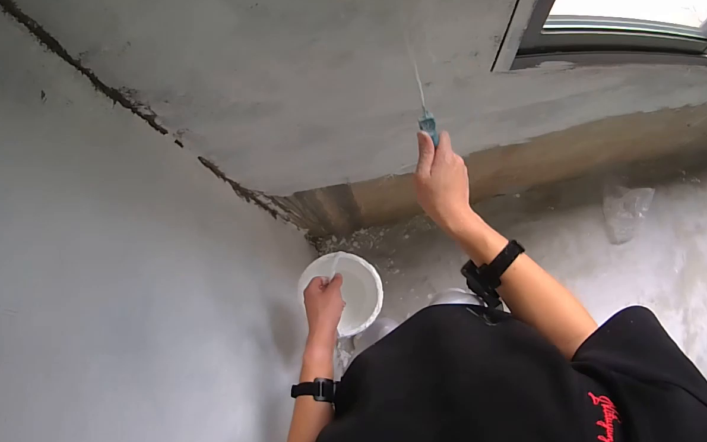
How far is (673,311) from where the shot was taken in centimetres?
132.9

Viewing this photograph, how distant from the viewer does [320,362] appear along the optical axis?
52.2 cm

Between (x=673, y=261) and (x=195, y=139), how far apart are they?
214.1cm

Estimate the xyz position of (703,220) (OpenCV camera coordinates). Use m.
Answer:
(2.029, -0.036, 1.395)

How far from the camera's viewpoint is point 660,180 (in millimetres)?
1490

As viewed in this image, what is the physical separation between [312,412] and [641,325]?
44.0 centimetres

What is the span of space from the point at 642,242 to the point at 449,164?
165.7 cm

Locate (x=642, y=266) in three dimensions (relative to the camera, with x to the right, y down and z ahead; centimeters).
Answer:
(145.4, 21.5, 141.0)

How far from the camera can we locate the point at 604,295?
1.371 m

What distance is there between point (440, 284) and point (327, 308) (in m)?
1.106

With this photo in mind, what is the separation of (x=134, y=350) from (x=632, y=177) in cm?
200.1

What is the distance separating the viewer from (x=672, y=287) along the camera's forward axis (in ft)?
4.408

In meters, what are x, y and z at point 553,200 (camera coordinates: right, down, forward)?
(0.924, -0.106, 1.511)

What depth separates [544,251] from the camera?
1336 millimetres

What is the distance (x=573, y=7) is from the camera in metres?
0.598

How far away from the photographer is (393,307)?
151.7 centimetres

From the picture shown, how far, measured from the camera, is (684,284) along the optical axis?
134.6cm
